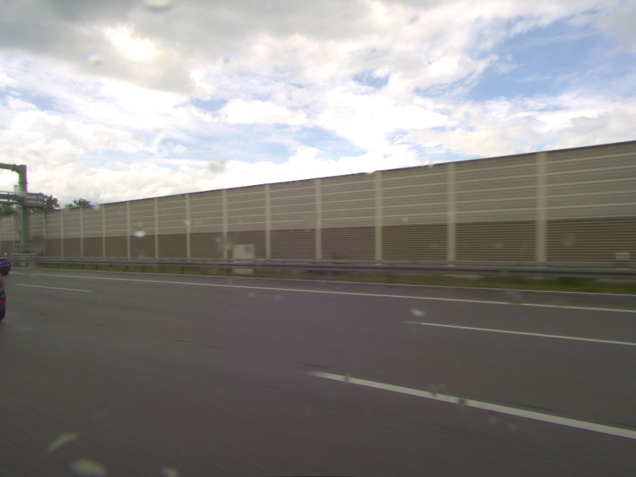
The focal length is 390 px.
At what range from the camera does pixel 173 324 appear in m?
7.82

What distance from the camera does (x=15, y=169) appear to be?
40.6 m

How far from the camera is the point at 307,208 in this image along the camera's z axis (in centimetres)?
2499

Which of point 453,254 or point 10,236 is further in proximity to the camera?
point 10,236

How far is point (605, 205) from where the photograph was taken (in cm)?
1705

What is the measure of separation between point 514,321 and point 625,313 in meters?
3.01

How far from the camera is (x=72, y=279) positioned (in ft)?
65.3

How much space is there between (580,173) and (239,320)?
16.8m

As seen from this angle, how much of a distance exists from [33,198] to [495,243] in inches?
1759

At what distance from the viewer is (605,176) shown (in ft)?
55.9

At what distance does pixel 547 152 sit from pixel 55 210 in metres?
46.2

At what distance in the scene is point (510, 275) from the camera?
14649 millimetres

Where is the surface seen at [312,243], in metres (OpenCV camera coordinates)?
(-0.38, 0.29, 24.56)

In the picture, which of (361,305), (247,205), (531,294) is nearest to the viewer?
(361,305)

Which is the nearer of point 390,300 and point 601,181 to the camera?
point 390,300

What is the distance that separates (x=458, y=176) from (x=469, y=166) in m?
0.69

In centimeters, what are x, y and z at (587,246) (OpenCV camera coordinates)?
(1175, 34, 1721)

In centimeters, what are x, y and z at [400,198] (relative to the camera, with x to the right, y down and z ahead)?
(459, -212, 2176)

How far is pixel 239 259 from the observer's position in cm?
2207

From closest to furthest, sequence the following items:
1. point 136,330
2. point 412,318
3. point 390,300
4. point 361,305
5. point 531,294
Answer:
point 136,330
point 412,318
point 361,305
point 390,300
point 531,294

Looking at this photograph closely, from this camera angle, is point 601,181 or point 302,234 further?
point 302,234

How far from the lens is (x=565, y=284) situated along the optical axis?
52.6 feet

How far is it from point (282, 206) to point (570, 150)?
16.1 metres
